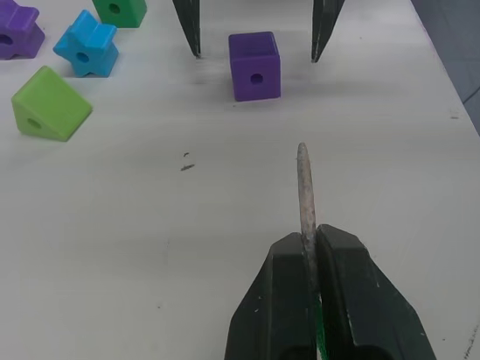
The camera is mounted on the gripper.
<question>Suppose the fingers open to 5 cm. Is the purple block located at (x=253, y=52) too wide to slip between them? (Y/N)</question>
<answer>N</answer>
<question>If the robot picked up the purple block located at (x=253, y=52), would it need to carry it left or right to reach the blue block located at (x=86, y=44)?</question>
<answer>left</answer>
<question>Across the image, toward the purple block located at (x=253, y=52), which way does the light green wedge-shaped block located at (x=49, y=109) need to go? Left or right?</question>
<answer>right</answer>
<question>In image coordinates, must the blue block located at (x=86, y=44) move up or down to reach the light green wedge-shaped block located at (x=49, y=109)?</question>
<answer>down</answer>
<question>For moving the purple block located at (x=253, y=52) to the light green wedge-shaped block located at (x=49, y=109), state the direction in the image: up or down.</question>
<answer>down</answer>
